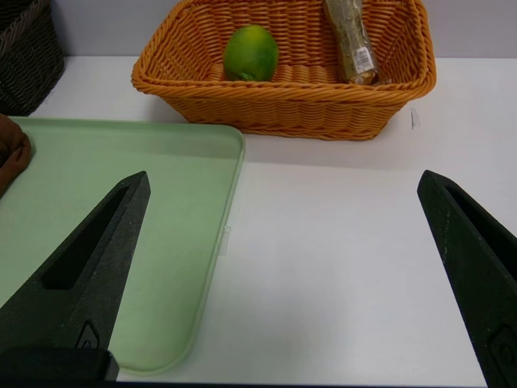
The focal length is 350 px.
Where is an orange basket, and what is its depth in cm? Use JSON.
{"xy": [304, 105], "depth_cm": 34.2}
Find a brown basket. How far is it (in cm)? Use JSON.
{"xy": [0, 65], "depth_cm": 41.1}
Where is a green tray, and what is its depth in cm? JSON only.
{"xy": [89, 152], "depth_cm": 42.4}
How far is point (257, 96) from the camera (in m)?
0.33
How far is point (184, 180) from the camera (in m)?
0.38
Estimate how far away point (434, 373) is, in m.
0.24
